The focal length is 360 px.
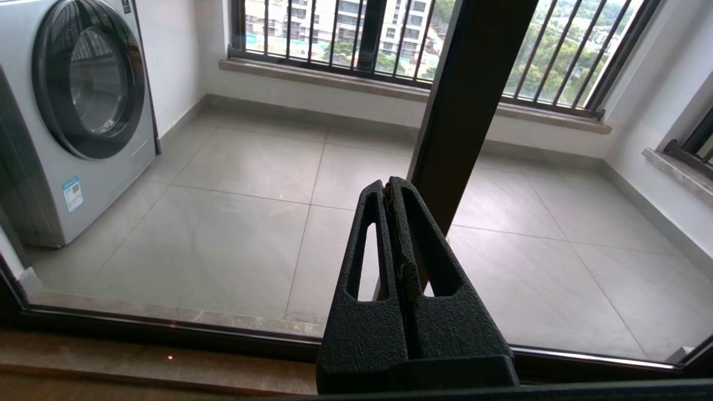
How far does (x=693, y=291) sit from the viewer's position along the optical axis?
151.6cm

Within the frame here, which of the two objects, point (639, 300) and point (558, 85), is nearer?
point (639, 300)

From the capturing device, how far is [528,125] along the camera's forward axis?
2191 millimetres

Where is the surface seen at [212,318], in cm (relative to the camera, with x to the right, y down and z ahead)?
(-39.4, 31.8, 97.6)

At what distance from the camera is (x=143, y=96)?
4.233 feet

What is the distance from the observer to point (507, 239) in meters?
1.570

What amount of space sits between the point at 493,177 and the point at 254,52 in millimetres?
1551

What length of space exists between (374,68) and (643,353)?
6.129 feet

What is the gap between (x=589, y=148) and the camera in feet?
7.503

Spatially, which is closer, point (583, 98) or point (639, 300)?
point (639, 300)

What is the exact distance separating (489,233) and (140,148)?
146.6cm

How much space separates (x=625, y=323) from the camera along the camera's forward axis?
1307 mm

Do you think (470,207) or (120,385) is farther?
(470,207)

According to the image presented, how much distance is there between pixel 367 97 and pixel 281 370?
1587 millimetres

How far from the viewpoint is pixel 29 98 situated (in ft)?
2.810

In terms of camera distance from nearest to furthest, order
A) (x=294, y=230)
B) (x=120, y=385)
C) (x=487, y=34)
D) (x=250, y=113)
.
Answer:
(x=487, y=34), (x=120, y=385), (x=294, y=230), (x=250, y=113)

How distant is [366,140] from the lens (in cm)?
197.3

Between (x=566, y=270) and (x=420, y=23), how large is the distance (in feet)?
4.913

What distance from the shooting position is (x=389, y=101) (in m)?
2.105

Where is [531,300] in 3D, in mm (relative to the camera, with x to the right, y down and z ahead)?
(653, 363, 1316)

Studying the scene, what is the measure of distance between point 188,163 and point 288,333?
0.960 metres

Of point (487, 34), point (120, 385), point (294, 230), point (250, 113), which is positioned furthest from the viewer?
point (250, 113)

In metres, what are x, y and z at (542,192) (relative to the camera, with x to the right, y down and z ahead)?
(1.000, -0.056, 1.899)
